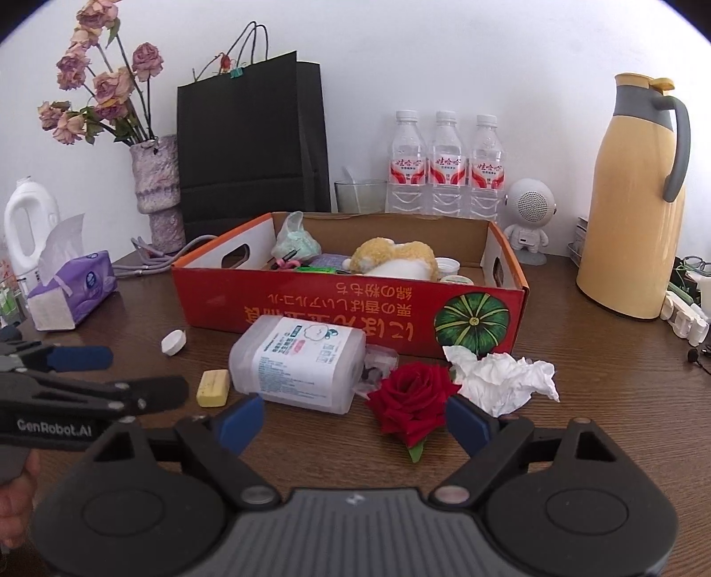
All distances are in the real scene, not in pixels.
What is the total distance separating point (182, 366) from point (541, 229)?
52.7 centimetres

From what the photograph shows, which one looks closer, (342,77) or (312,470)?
(312,470)

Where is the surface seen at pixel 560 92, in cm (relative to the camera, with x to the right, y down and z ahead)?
(33.6, -37.7, 36.9)

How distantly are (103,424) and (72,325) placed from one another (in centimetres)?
36.6

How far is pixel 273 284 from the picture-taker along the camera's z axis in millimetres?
269

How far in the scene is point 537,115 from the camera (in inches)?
15.93

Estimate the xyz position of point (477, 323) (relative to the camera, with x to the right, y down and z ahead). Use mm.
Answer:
(92, 3, 241)

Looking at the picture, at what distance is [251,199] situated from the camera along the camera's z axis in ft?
1.585

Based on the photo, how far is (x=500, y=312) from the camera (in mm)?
232

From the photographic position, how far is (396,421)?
188 mm

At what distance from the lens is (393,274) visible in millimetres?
306

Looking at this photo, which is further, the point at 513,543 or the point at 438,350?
the point at 438,350

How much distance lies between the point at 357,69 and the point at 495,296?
466 millimetres

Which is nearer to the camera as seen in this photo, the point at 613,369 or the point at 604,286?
the point at 613,369

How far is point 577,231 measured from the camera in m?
0.458

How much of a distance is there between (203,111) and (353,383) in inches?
20.06

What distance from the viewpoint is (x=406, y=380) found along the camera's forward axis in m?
0.200

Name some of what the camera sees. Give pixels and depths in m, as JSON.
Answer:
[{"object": "white wall", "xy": [445, 53], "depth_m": 0.391}]
